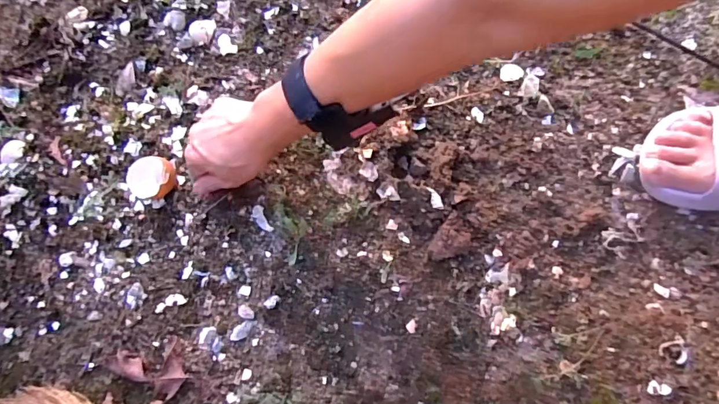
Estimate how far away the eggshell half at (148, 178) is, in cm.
50.1
